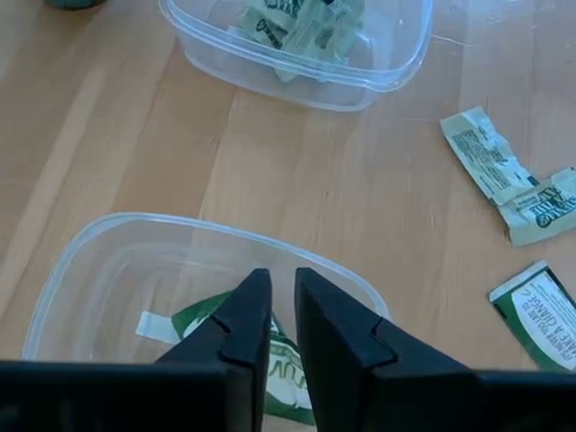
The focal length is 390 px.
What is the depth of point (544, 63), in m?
0.261
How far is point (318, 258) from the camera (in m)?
0.212
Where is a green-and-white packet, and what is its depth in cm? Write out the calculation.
Pixel: (503, 179)
Edge pixels: (456, 114), (516, 195)
Apparent span = √((516 − 456)² + (195 − 114)²) = 101 px
Physical span ≈ 6.0 cm
Depth = focal length × physical span / apparent span = 390 × 6.0 / 101 = 23.2 cm
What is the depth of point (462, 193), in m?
0.230
